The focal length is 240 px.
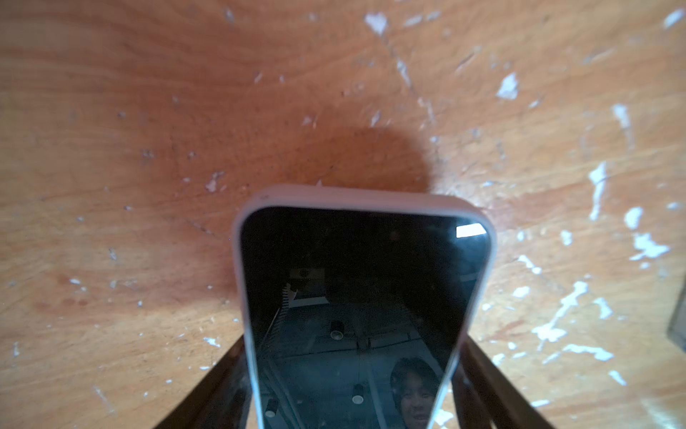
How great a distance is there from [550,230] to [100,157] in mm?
168

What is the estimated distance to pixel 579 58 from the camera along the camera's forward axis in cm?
7.6

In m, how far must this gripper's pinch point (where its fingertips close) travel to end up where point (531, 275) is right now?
0.087

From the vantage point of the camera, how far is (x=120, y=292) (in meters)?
0.099

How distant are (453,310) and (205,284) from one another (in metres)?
0.096

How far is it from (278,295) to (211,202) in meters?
0.040

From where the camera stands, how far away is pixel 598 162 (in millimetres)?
89

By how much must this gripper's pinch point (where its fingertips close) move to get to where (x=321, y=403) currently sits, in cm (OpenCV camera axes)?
(-1.0, 2.2, 0.2)

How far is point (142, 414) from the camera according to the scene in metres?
0.129

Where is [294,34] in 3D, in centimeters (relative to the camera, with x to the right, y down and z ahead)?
(-1.6, -4.6, 6.9)

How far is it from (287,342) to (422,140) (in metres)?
0.080

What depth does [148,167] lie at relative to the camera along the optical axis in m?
0.080

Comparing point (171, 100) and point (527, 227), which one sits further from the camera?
point (527, 227)

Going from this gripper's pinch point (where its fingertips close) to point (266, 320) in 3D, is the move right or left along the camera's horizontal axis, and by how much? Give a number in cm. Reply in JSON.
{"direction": "left", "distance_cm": 2.6}

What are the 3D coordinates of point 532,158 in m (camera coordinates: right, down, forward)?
(0.067, -0.016, 0.087)

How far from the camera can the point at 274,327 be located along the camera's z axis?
0.081 m

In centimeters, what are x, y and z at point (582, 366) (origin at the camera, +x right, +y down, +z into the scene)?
(13.1, 8.4, 13.5)

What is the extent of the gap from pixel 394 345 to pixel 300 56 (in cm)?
9.4

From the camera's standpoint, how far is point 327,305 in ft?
0.261

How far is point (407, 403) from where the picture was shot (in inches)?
3.78

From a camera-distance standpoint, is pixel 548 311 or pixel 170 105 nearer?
pixel 170 105

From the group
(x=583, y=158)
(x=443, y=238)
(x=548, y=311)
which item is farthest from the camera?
(x=548, y=311)

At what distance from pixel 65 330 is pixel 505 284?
195mm

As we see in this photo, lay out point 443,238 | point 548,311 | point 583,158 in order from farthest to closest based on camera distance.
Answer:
point 548,311 > point 583,158 > point 443,238

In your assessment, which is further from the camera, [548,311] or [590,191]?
[548,311]

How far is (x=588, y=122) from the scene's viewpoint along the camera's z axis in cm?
8.4

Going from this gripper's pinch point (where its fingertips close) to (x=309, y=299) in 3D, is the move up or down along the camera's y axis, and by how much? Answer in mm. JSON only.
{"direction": "up", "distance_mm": 23}
